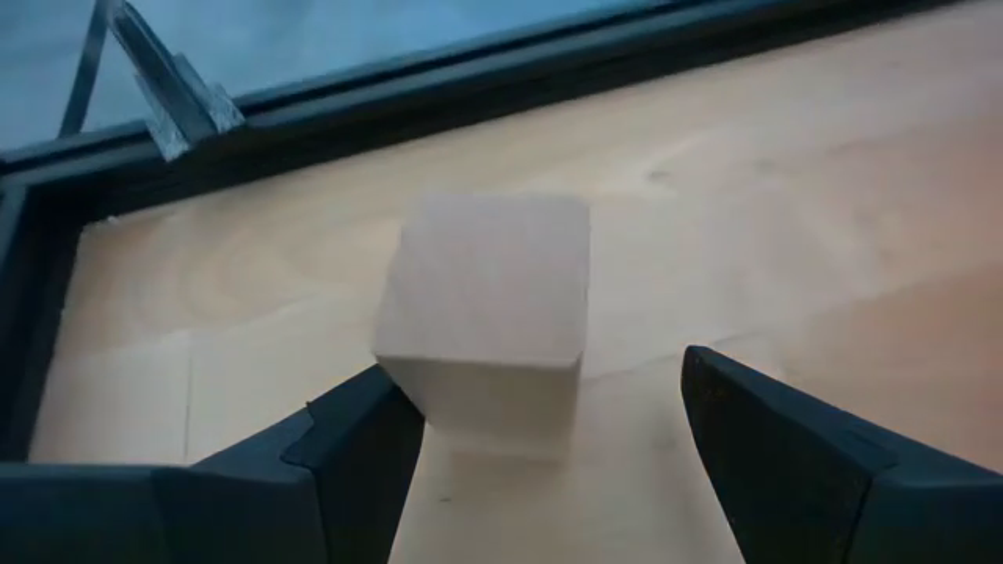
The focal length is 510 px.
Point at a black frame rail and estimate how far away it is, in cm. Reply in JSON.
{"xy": [472, 79], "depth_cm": 16.5}
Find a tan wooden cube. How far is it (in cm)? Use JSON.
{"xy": [488, 320], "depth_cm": 7.2}
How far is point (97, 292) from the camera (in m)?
0.15
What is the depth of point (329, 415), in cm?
7.4
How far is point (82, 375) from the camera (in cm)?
14.0
